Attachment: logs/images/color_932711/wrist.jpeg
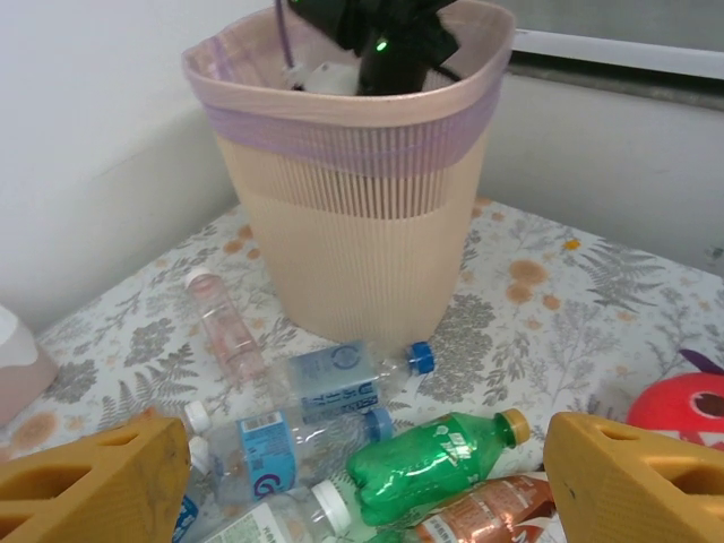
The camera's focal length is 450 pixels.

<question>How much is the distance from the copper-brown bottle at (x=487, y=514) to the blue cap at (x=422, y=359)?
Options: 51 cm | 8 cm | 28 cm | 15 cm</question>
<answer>15 cm</answer>
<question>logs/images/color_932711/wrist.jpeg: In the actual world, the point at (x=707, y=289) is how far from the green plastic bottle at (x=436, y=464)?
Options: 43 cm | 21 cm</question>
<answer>43 cm</answer>
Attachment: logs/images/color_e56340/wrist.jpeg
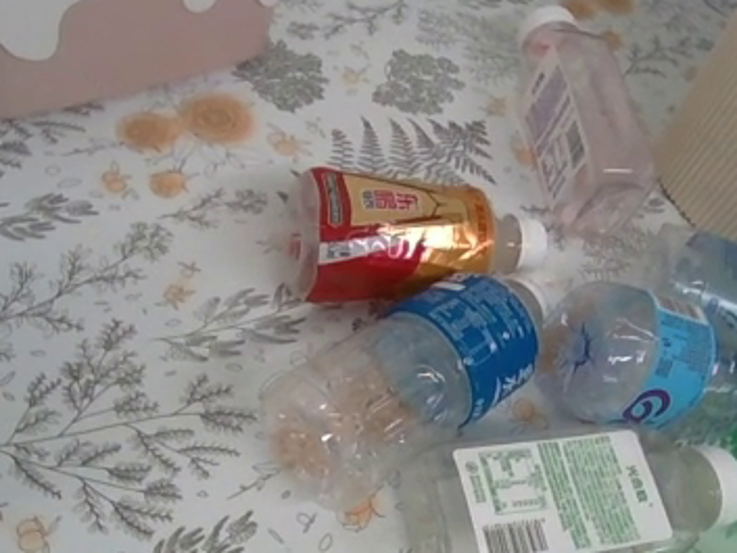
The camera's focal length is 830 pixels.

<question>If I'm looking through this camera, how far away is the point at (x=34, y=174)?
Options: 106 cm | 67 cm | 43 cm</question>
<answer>43 cm</answer>
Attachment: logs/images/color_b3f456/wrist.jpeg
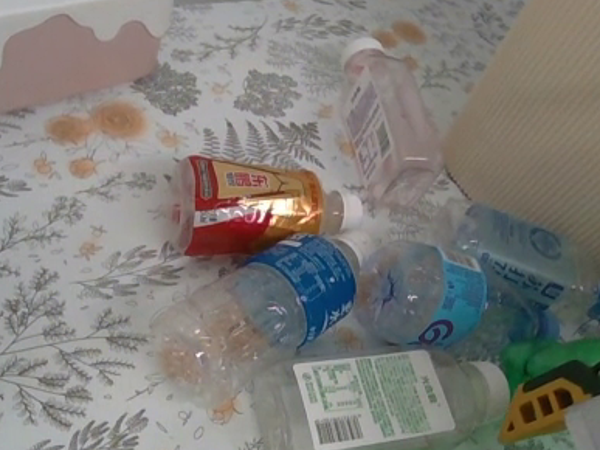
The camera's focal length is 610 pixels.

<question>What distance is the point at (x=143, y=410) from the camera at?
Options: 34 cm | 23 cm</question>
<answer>34 cm</answer>
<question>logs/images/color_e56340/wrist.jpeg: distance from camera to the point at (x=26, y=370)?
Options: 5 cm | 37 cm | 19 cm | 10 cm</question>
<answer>37 cm</answer>
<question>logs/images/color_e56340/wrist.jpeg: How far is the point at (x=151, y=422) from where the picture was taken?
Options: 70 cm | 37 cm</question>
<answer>37 cm</answer>
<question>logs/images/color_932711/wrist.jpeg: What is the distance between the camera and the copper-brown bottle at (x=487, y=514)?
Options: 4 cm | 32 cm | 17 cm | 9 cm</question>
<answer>32 cm</answer>
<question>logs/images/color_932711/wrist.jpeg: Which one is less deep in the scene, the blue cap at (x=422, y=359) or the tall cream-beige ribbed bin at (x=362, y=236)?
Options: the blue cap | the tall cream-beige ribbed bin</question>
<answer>the tall cream-beige ribbed bin</answer>
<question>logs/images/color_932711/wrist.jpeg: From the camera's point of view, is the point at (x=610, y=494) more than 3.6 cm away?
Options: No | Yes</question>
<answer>Yes</answer>
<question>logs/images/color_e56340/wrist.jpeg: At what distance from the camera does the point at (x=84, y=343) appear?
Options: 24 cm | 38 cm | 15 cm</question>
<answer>38 cm</answer>
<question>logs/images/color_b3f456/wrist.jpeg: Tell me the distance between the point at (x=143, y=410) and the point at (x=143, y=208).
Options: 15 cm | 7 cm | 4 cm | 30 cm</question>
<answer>15 cm</answer>
